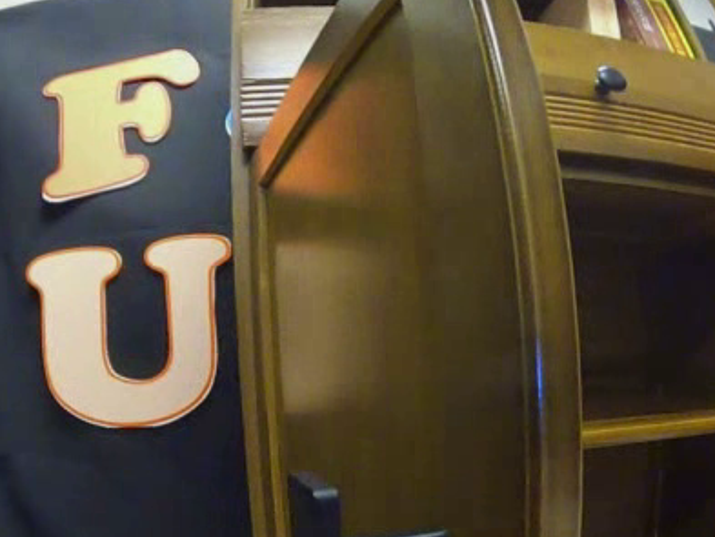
Checking: how far is the surface at column 211, row 232 from the surface at column 694, row 470?
1: 134.6 cm 2: 81.7 cm
2
Estimate the camera's range to the surface at column 262, row 166.
1: 38.4 cm 2: 54.5 cm
1
How far off is the surface at column 77, row 486 from whoever took this picture?
1: 40.1 cm 2: 153.9 cm 3: 78.6 cm
3
Could you estimate how far the surface at column 22, row 193 is from the camera?
1: 915.9 cm 2: 417.8 cm 3: 87.0 cm 4: 190.6 cm
3
Can you see whether the surface at column 321, row 135 or the surface at column 211, row 232 is farther from the camera?
1: the surface at column 211, row 232 2: the surface at column 321, row 135
1
I'm trying to figure out if the surface at column 142, row 151 or the surface at column 694, row 470 is closer to the camera. Which?
1: the surface at column 142, row 151 2: the surface at column 694, row 470
2
